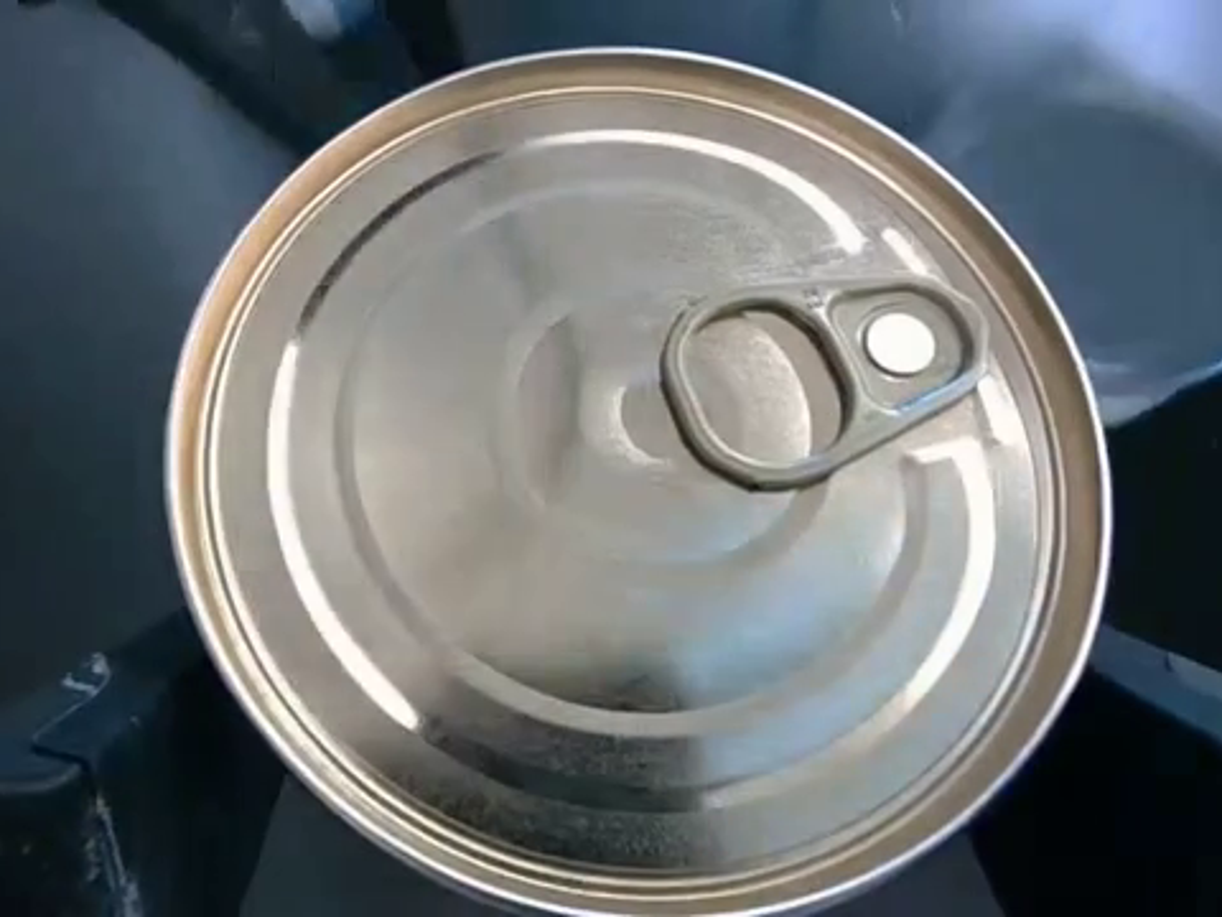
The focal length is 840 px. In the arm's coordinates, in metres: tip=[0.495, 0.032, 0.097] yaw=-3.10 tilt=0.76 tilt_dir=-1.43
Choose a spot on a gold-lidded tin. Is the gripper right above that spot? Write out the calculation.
Gold-lidded tin: pixel (640, 472)
Going straight down, the gripper lands at: (628, 600)
Error right in the image ~ 0.002 m
Error up in the image ~ 0.004 m
Image right, in the arm's axes = (cos(yaw), sin(yaw)) = (cos(-3.10), sin(-3.10)) = (-0.999, -0.042)
Image up, in the arm's axes = (-sin(yaw), cos(yaw)) = (0.042, -0.999)
Move = error right * image right + error up * image up = 0.002 * (-0.999, -0.042) + 0.004 * (0.042, -0.999) = (-0.002, -0.004) m
Goal = tip + move = (0.495, 0.032) + (-0.002, -0.004) = (0.493, 0.028) m
Length of the move = sqrt((-0.002)**2 + (-0.004)**2) = 0.004 m
Lined up (within 0.02 m)? 0.004 < 0.02, so yes
